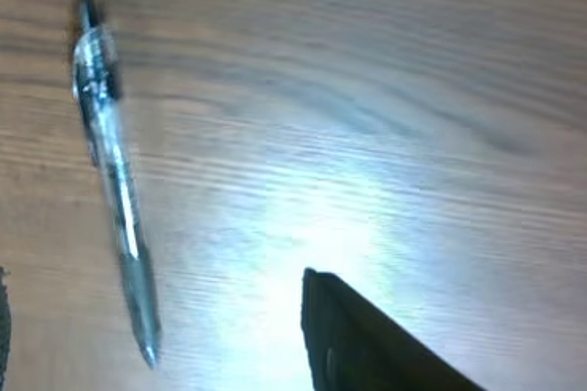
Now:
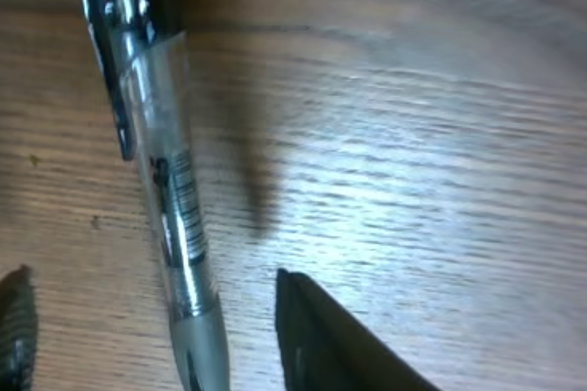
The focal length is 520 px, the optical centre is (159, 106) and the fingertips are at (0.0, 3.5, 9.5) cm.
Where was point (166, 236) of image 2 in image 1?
[115, 208]
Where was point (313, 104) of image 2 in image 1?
[193, 137]
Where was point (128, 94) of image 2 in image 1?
[96, 131]
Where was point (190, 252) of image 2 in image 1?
[132, 220]
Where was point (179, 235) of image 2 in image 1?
[123, 208]
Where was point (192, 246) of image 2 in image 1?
[132, 215]
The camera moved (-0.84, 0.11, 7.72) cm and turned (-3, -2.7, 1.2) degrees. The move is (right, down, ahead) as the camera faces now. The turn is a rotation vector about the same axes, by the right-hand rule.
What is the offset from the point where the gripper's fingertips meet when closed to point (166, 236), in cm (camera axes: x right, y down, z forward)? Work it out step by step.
Match in image 1: (115, 208)
Lens distortion: small
Corrected for the turn = (115, 208) rotated by (3, 2.7, -1.2) degrees = (142, 180)
Shift in y = 180 - 236 = -56 px
Pixels from centre = 180 - 106 = 74 px
Depth = (focal length * move down - pixels from centre * move ahead) / shift = (520 * 0.11 - 74 * 7.72) / (-56) = (57.2 - 571.28) / (-56) = -514.08 / (-56) = 9.2 cm
Right of the camera = (x - centre x) * depth / focal length = (166 - 159) * 9.2 / 520 = 0.1 cm
Down from the camera = (y - centre y) * depth / focal length = (236 - 106) * 9.2 / 520 = 2.3 cm
From the fingertips = (right, down, depth) - fingertips = (0.1, 2.3, 9.2) - (0.0, 3.5, 9.5) = (0.1, -1.2, -0.3) cm
Would closing now pinch that exact spot? maybe
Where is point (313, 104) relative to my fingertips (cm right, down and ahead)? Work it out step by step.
Match in image 1: (193, 137)
Lens distortion: small
Corrected for the turn = (193, 137) rotated by (3, 2.7, -1.2) degrees = (218, 109)
Shift in x = 218 - 313 = -95 px
Pixels from centre = 218 - 159 = 59 px
Depth = (focal length * move right - pixels from centre * move ahead) / shift = (520 * (-0.84) - 59 * 7.72) / (-95) = (-436.8 - 455.48) / (-95) = -892.28 / (-95) = 9.4 cm
Right of the camera = (x - centre x) * depth / focal length = (313 - 159) * 9.4 / 520 = 2.8 cm
Down from the camera = (y - centre y) * depth / focal length = (104 - 106) * 9.4 / 520 = 0.0 cm
From the fingertips = (right, down, depth) - fingertips = (2.8, 0.0, 9.4) - (0.0, 3.5, 9.5) = (2.8, -3.5, -0.1) cm
Would closing now pinch that exact spot? no
